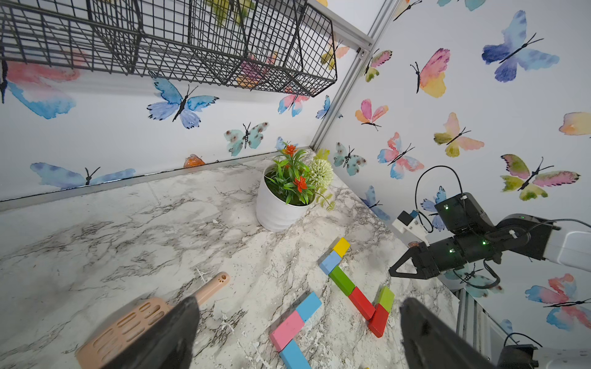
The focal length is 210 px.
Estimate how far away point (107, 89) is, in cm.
33.3
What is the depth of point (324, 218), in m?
0.62
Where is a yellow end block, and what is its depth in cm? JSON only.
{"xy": [341, 246], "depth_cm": 55.3}
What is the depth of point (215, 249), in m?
0.41
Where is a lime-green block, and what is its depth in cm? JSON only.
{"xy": [337, 274], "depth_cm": 48.4}
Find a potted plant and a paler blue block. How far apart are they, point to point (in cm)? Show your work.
Potted plant: pixel (294, 182), depth ≈ 41.0 cm
Paler blue block: pixel (310, 304), depth ≈ 41.0 cm
Difference across the image ≈ 22.8 cm
Depth difference = 41.0 - 41.0 = 0.0 cm
Total distance = sqrt(difference across the image^2 + depth difference^2) = sqrt(22.8^2 + 0.0^2) = 22.8 cm
